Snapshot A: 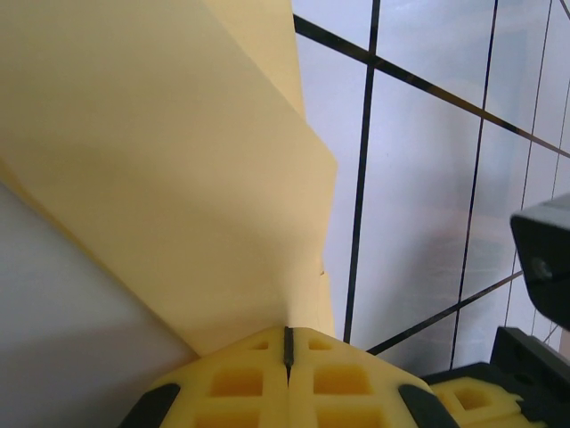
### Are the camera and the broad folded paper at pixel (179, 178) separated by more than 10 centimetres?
No.

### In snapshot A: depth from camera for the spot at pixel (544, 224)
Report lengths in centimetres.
11.2 centimetres.

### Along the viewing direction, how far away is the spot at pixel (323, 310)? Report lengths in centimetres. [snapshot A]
10.7 centimetres.

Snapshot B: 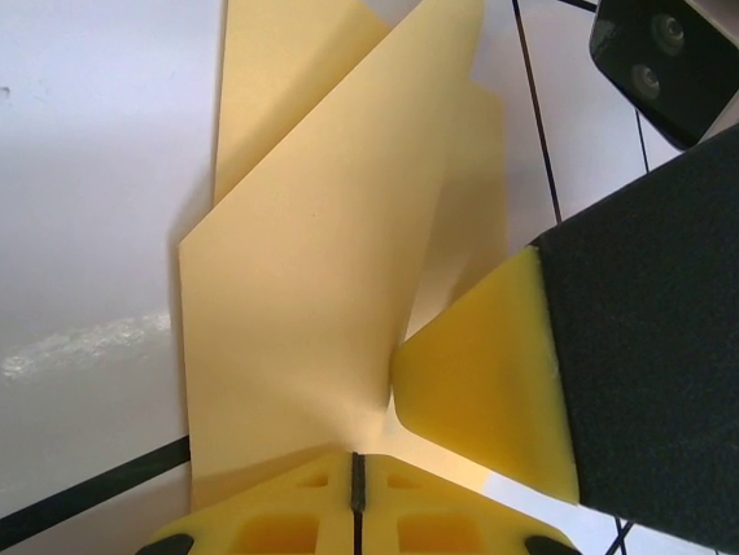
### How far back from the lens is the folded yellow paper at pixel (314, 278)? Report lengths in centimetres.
10.1 centimetres.

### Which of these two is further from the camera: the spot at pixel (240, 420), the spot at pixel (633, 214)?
The spot at pixel (240, 420).

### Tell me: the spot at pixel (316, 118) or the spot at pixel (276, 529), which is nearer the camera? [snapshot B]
The spot at pixel (276, 529).

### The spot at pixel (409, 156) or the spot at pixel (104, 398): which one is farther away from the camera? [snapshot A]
The spot at pixel (409, 156).

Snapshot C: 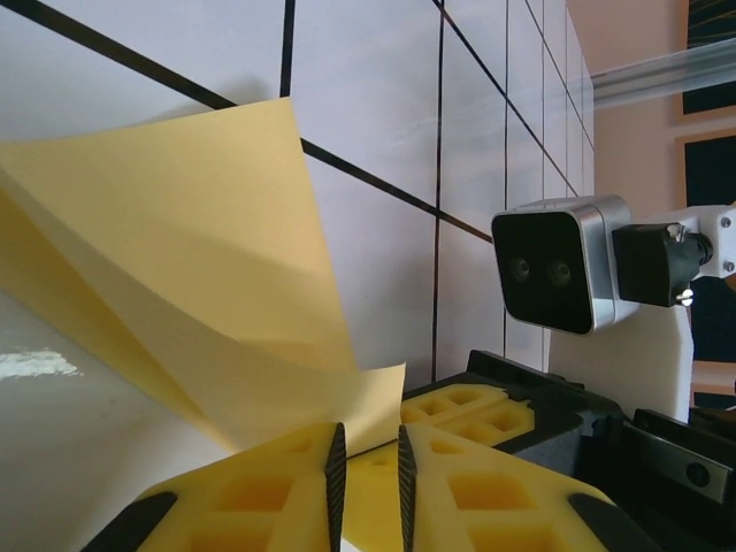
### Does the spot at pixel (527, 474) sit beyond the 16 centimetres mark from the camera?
No.

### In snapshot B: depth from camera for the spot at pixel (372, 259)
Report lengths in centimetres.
11.4 centimetres.

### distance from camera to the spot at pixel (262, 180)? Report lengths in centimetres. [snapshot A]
8.4 centimetres.

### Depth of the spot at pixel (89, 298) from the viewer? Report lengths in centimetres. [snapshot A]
6.1 centimetres.

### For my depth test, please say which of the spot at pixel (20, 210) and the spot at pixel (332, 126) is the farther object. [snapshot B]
The spot at pixel (332, 126).

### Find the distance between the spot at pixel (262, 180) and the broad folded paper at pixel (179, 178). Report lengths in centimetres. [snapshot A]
2.1 centimetres.

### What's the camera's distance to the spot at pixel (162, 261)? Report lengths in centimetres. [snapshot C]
9.6 centimetres.

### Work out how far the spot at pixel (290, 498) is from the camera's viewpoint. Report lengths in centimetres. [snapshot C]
6.4 centimetres.

